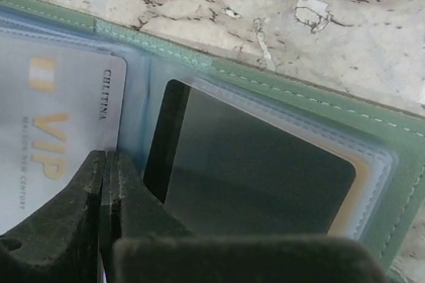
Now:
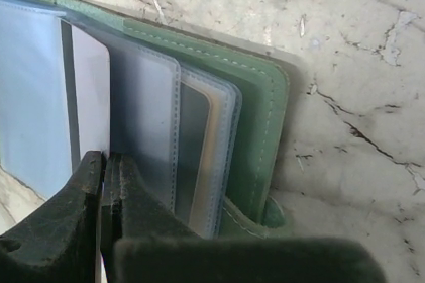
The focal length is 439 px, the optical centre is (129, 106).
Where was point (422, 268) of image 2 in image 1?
out of view
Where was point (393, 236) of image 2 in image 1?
out of view
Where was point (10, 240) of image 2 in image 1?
on the gripper
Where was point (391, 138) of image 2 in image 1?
out of view
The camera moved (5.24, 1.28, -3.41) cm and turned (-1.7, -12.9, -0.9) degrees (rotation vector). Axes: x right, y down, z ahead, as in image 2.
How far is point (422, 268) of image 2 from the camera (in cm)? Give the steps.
In image 1: out of view, so can't triangulate
Depth by eye ≈ 10.4 cm
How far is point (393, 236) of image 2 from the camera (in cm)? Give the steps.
In image 1: out of view, so can't triangulate
Depth by eye ≈ 10.7 cm
